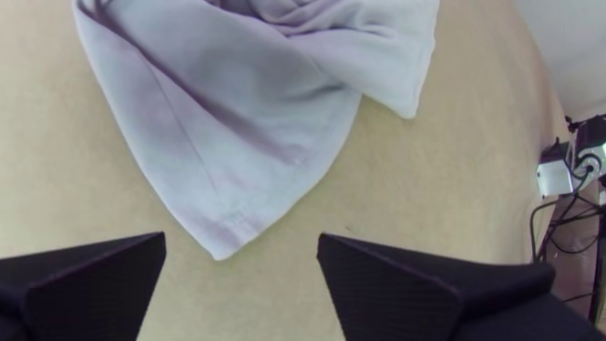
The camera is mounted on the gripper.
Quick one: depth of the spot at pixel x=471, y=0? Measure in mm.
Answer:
~387 mm
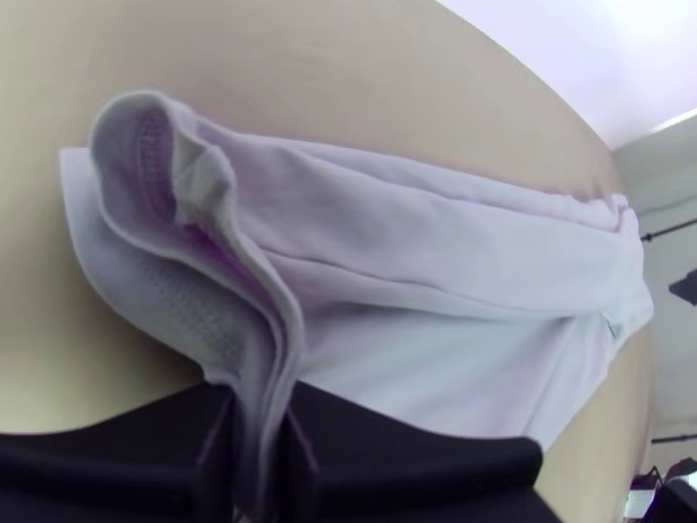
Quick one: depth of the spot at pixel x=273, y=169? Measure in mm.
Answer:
~129 mm
